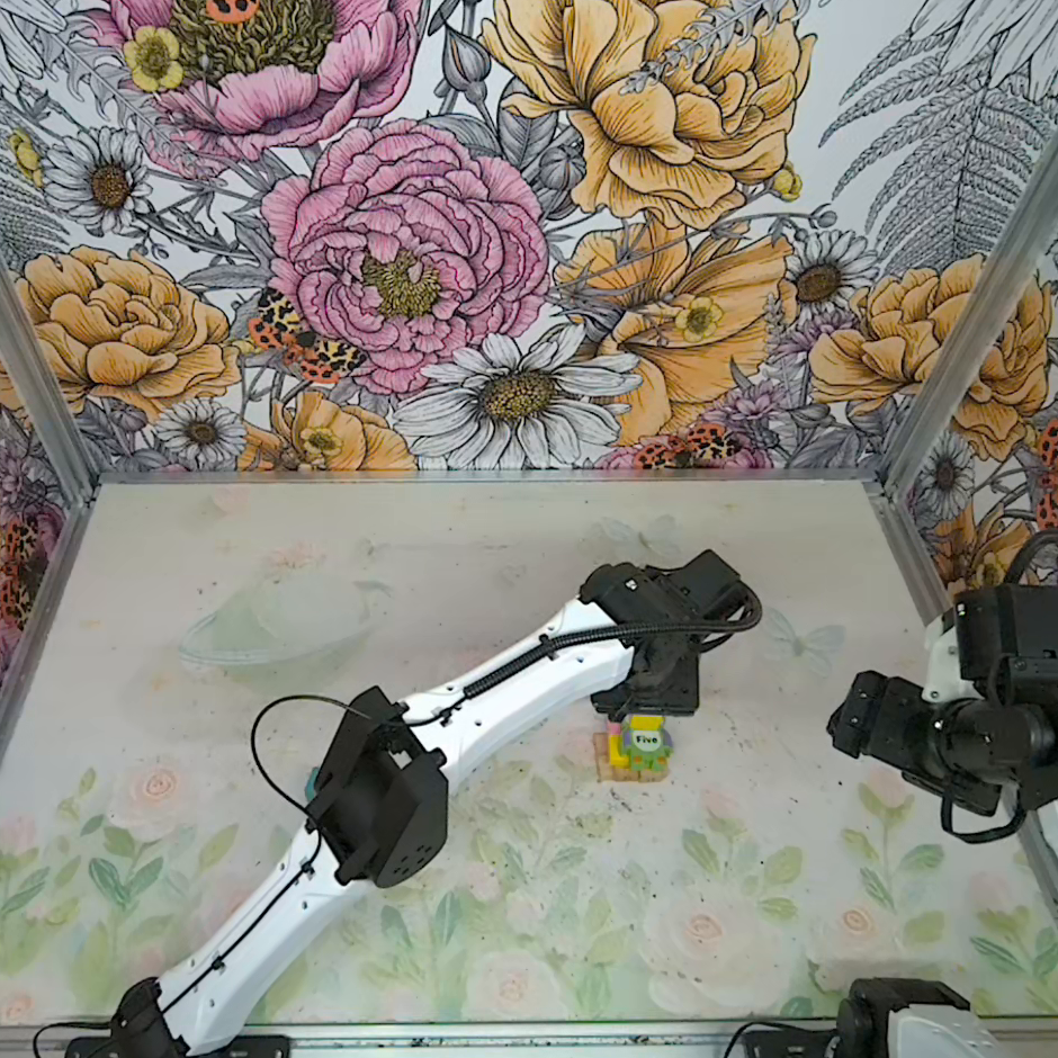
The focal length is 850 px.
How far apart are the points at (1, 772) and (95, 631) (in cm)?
19.7
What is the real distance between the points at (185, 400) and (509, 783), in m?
0.675
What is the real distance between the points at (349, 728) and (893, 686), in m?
0.410
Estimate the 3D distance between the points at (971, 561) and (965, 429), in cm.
17.4
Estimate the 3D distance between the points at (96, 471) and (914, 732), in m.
1.111
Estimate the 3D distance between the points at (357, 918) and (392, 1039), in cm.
11.2
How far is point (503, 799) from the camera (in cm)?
92.7
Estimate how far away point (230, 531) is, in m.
1.181
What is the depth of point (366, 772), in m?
0.629
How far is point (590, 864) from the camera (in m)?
0.884
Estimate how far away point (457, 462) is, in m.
1.263
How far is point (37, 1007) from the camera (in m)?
0.801
